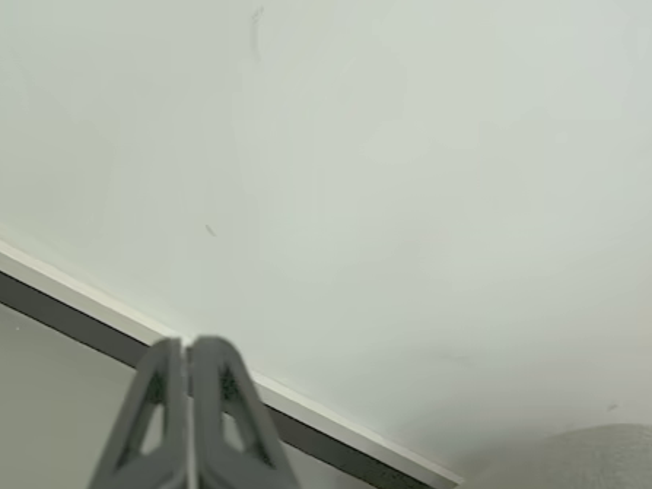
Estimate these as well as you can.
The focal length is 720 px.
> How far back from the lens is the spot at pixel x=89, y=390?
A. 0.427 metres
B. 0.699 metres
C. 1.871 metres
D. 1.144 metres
B
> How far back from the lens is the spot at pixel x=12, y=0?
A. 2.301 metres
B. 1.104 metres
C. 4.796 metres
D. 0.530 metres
D
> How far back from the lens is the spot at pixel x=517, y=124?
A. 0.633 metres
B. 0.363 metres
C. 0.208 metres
A
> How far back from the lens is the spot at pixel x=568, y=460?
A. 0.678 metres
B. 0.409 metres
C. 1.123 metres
A
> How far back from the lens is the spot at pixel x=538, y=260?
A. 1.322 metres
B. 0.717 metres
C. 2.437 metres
B
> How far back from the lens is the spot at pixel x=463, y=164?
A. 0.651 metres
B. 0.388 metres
A
